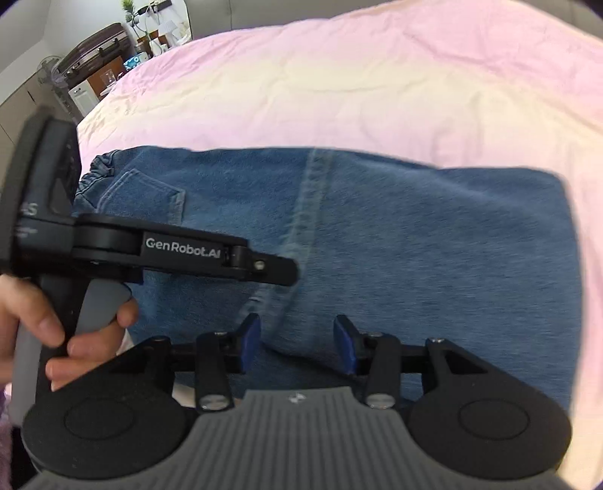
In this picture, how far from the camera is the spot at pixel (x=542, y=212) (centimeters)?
18.5 centimeters
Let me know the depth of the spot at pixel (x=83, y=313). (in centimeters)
12.2 centimeters
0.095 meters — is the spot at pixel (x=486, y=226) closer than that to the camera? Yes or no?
No
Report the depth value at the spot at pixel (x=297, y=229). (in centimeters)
22.8 centimeters
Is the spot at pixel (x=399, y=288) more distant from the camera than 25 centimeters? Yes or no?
No
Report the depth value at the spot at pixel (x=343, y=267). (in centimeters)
20.3 centimeters
